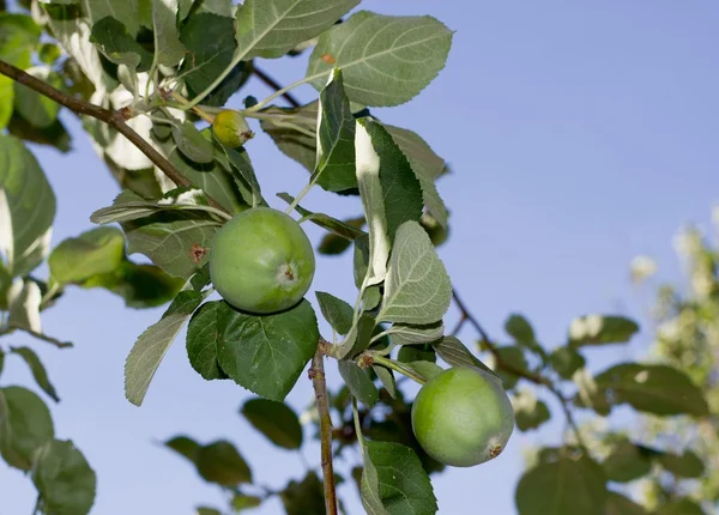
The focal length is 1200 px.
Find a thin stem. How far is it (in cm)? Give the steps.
Position in the image: (396, 367)
Edges: (369, 353), (426, 381)
Apparent size = sqrt((426 - 369)^2 + (381 - 353)^2) = 64 px
Physical size ≈ 2.8 cm
Depth = focal length * physical size / apparent size = 1200 * 2.8 / 64 = 52.5 cm
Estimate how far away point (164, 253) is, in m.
0.561
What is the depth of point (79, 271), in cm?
76.4
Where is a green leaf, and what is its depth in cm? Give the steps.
Position in the image: (381, 56)
Edges: (308, 65), (448, 49)
Apparent size = sqrt((448 - 308)^2 + (65 - 49)^2) = 141 px
Physical size ≈ 7.1 cm
Depth = focal length * physical size / apparent size = 1200 * 7.1 / 141 = 60.4 cm
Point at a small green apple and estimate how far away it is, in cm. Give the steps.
Position in the image: (261, 261)
Edges: (231, 219), (294, 304)
Apparent size = sqrt((294 - 231)^2 + (304 - 219)^2) = 106 px
Physical size ≈ 4.3 cm
Depth = focal length * physical size / apparent size = 1200 * 4.3 / 106 = 48.7 cm
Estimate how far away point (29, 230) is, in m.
0.751
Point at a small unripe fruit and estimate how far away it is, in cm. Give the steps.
Position in the image: (463, 417)
Edges: (412, 411), (513, 423)
Apparent size = sqrt((513 - 412)^2 + (423 - 411)^2) = 102 px
Physical size ≈ 4.3 cm
Depth = focal length * physical size / apparent size = 1200 * 4.3 / 102 = 50.6 cm
